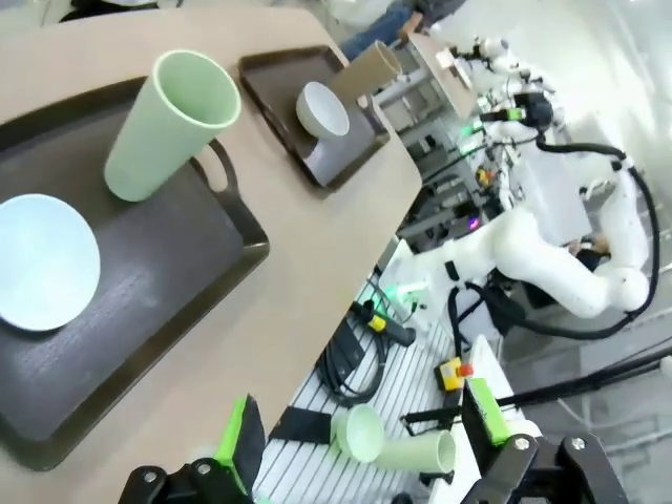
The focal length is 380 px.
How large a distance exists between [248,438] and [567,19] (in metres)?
4.32

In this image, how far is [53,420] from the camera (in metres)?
0.25

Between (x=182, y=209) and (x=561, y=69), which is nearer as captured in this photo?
(x=182, y=209)

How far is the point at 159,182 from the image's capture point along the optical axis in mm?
374

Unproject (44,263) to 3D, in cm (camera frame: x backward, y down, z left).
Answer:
(-27.5, 0.3, 25.7)

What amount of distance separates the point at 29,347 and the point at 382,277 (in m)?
0.82

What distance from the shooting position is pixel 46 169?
309mm

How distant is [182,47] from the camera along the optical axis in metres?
0.54

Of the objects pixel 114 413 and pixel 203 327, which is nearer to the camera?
pixel 114 413

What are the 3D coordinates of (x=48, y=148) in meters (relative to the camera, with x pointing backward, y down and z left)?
(-0.315, -0.118, 0.298)

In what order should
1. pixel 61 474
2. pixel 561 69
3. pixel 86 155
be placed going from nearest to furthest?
pixel 61 474, pixel 86 155, pixel 561 69

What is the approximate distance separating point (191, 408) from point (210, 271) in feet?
0.56

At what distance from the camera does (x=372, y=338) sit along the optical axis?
869 millimetres

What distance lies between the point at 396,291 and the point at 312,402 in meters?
0.37

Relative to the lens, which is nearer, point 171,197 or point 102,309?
point 102,309

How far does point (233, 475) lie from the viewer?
3.54 inches

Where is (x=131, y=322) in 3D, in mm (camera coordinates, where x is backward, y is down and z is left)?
(-350, 64, 202)

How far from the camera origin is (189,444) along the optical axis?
36.6cm

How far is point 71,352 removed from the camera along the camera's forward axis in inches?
11.24

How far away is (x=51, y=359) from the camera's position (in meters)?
0.27

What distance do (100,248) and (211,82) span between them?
203mm

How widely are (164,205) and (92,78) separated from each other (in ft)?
0.65

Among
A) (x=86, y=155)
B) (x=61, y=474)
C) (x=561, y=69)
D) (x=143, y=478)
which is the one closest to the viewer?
(x=143, y=478)
